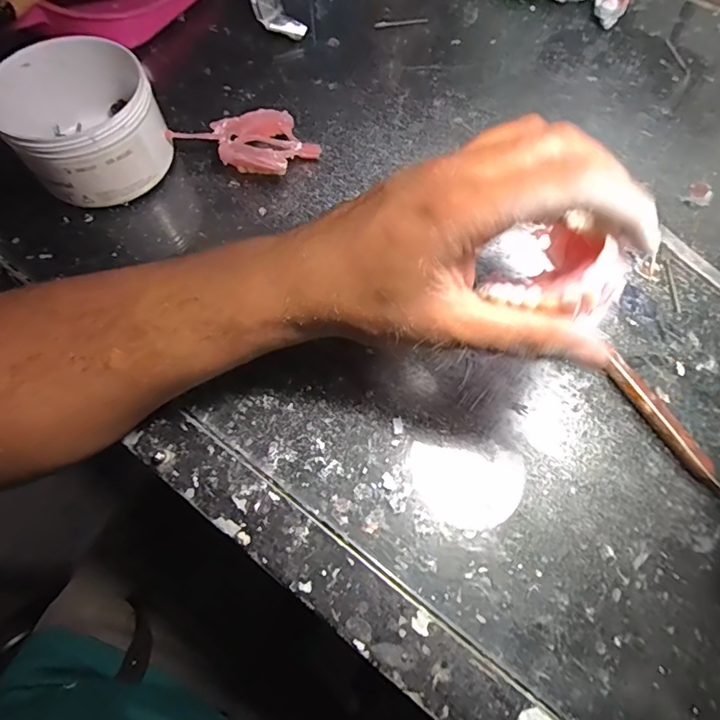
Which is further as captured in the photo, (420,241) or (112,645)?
(112,645)

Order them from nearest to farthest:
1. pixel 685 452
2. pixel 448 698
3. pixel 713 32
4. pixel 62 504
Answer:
pixel 448 698, pixel 685 452, pixel 713 32, pixel 62 504

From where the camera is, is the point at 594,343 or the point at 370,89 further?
the point at 370,89

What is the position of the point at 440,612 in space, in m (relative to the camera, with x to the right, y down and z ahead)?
(0.039, 0.120, 0.237)

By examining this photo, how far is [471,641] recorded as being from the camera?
0.232 meters

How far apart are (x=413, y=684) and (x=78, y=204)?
0.339m

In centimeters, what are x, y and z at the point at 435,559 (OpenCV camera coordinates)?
(3.8, 9.8, 24.6)

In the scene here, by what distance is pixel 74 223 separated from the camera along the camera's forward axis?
13.02 inches

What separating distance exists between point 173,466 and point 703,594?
0.900 feet

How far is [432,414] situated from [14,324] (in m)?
0.207

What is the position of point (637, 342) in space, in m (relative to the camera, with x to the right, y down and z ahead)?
(0.169, -0.011, 0.289)

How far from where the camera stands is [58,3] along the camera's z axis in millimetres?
366

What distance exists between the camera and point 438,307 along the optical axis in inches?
7.53

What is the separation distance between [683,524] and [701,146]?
0.930 ft

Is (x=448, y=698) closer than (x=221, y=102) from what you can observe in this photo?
Yes

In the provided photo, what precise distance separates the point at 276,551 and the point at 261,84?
341 mm

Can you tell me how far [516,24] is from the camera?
16.23 inches

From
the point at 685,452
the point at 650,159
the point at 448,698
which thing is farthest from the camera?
the point at 650,159

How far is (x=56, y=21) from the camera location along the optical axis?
0.379 m

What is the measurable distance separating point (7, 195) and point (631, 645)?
0.545 metres

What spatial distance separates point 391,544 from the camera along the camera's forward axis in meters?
0.249

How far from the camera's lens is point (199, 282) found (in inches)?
8.63

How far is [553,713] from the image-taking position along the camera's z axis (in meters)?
0.222
